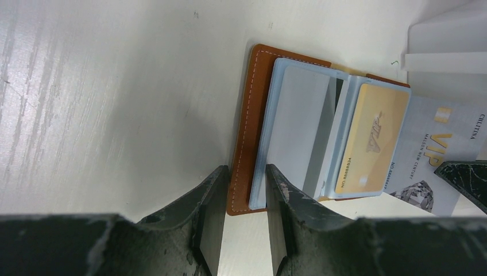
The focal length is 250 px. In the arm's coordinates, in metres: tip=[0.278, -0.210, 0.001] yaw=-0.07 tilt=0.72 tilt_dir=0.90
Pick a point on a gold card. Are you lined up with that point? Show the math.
Gold card: at (381, 106)
Going straight down, the gripper lands at: (244, 169)
Error right in the picture ≈ 0.107 m
Error up in the picture ≈ 0.030 m
Picture right, in the arm's axes = (cos(yaw), sin(yaw)) = (cos(-0.07), sin(-0.07)) = (0.998, -0.070)
Picture up, in the arm's axes = (-sin(yaw), cos(yaw)) = (0.070, 0.998)
Move = error right · picture right + error up · picture up = 0.107 · (0.998, -0.070) + 0.030 · (0.070, 0.998) = (0.109, 0.022) m
New position = tip + move = (0.278, -0.210) + (0.109, 0.022) = (0.387, -0.188) m
Distance to move = √(0.109² + 0.022²) = 0.111 m
Lined up (within 0.02 m)? 0.111 ≥ 0.02, so no
